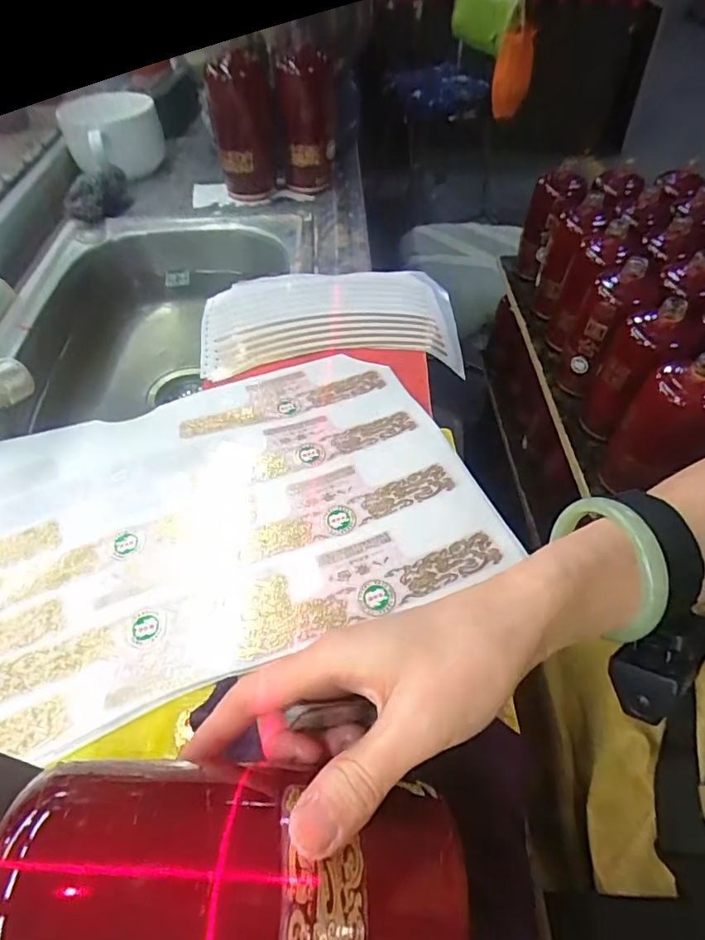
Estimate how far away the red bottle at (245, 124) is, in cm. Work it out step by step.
Edge pixels: (233, 49), (255, 202)
True span ≈ 21.4 cm
Apparent span = sqrt((255 - 233)^2 + (202 - 49)^2) = 155 px
Focal length ≈ 510 px
Distance from the camera = focal length * true span / apparent span = 510 * 21.4 / 155 = 70.4 cm
